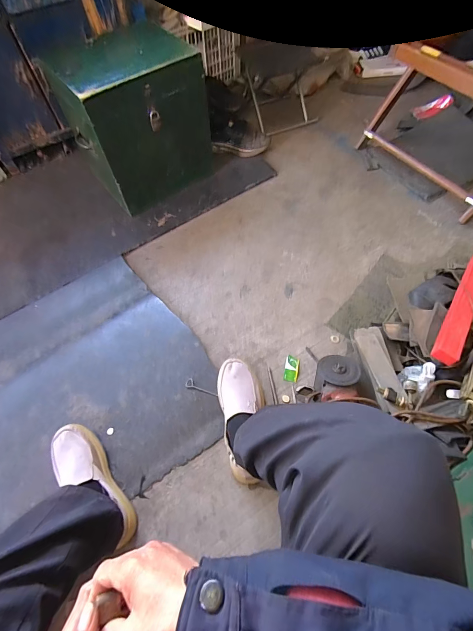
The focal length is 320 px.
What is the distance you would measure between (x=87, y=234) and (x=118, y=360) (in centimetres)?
42.0

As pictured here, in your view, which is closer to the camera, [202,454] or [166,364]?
[202,454]

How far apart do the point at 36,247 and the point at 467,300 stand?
112.0 cm

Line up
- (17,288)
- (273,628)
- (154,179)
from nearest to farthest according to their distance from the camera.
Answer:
(273,628) < (17,288) < (154,179)

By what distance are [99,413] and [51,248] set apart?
51.2 centimetres

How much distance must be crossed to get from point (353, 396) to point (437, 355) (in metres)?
0.190

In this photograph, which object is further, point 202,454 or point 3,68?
point 3,68

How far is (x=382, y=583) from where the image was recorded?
0.767 feet

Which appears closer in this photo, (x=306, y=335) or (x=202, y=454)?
(x=202, y=454)

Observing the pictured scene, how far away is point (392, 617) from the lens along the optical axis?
218mm

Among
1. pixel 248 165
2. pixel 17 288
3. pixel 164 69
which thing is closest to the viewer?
pixel 164 69

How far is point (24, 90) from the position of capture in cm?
93.9

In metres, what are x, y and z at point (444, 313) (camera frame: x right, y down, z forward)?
(0.476, -0.005, 0.730)

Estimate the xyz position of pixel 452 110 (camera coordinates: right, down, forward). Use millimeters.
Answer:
(727, -690, 1076)

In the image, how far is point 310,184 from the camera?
102.5 centimetres

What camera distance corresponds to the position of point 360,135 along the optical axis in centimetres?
109.2

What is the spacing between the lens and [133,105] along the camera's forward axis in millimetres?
767

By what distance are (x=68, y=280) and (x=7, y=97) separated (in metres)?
0.589

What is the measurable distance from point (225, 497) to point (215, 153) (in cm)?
99.1

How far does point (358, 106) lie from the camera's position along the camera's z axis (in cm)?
114.7

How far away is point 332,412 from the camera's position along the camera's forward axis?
14.75 inches

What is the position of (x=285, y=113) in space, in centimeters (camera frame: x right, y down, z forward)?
(17.6, -72.4, 114.5)

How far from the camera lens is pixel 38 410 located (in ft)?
2.276
